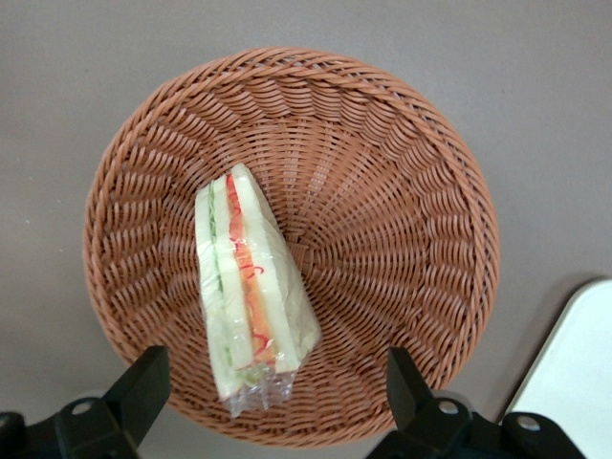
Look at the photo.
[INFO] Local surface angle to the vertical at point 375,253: 88°
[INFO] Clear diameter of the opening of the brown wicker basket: 27 cm
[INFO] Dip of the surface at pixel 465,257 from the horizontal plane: 62°
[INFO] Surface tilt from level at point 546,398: 0°
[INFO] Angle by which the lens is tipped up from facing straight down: 13°
